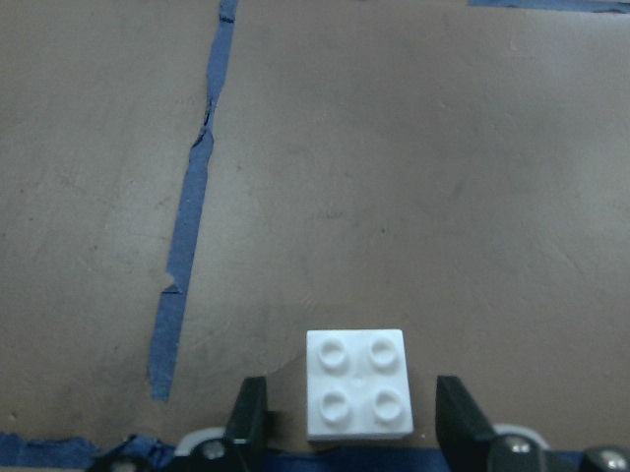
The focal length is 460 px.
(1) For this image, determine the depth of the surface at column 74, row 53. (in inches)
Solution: about 9.2 inches
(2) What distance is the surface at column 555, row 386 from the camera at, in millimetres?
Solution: about 163 millimetres
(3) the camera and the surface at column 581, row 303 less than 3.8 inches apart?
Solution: no
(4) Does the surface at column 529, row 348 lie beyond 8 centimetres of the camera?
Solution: yes
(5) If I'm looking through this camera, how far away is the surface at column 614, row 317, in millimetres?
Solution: about 176 millimetres
